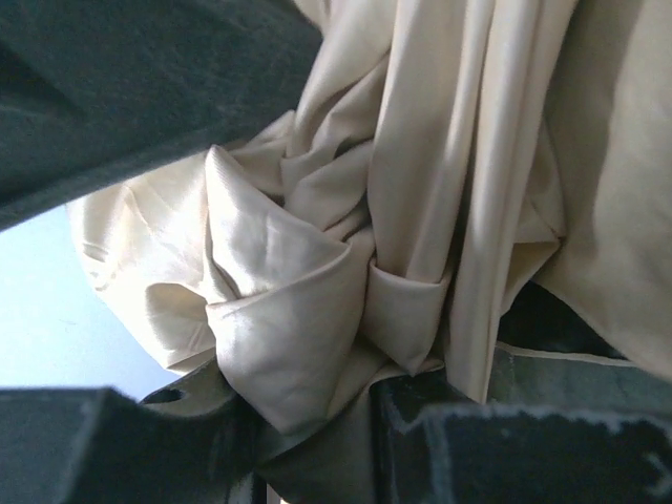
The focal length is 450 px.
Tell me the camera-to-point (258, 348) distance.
Looks like 3.0 inches.
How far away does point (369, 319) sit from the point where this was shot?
I'd say 3.3 inches.
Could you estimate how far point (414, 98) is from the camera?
2.7 inches from the camera.
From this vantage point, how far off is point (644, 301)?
About 2.8 inches.
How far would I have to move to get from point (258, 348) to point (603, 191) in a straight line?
Straight line: 2.4 inches.
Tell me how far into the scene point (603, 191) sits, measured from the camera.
That's 2.8 inches.
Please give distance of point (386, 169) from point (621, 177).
Straight line: 1.4 inches.
